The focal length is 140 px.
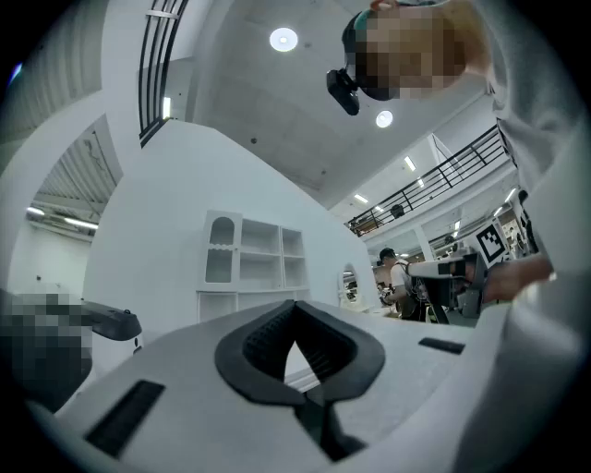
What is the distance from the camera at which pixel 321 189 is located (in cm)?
638.0

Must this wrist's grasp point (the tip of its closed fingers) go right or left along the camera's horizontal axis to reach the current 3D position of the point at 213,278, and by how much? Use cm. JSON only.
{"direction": "left", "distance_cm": 57.9}

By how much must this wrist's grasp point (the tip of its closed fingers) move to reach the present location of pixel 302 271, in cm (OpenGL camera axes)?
(7.2, -32.6, -130.8)

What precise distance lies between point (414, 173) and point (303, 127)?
4.96 meters

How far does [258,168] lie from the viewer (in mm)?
1957

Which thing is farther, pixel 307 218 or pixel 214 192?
pixel 307 218

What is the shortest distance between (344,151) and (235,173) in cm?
471.0

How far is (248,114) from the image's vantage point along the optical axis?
11.029ft

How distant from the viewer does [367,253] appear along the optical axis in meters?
2.81

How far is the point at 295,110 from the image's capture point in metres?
3.41

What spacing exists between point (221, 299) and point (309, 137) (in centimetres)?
522.6

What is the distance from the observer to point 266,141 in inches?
169.57

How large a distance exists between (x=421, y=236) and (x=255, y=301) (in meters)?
4.55

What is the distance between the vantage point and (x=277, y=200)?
6.254ft

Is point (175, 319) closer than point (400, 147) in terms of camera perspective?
Yes

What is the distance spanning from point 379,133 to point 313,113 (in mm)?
2365

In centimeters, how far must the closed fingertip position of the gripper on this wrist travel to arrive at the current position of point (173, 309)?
128.1

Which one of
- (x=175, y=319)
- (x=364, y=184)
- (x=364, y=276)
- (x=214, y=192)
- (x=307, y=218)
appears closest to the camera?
(x=175, y=319)

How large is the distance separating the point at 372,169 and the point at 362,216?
1928 millimetres

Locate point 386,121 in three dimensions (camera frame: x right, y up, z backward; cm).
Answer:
(265.8, 328.8, -293.2)

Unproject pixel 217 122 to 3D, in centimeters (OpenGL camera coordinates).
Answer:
(-239.7, 349.5, -329.9)

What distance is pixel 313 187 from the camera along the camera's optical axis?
630.2 centimetres

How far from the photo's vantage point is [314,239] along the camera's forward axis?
78.84 inches

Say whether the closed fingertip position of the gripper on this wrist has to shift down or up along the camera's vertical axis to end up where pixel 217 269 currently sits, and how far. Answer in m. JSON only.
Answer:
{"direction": "down", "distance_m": 0.198}

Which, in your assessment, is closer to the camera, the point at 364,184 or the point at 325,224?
the point at 325,224

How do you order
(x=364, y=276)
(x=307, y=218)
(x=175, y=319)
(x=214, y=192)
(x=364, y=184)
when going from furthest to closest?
1. (x=364, y=184)
2. (x=364, y=276)
3. (x=307, y=218)
4. (x=214, y=192)
5. (x=175, y=319)

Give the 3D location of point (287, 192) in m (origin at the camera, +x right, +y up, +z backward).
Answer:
(-0.109, 0.655, -2.110)
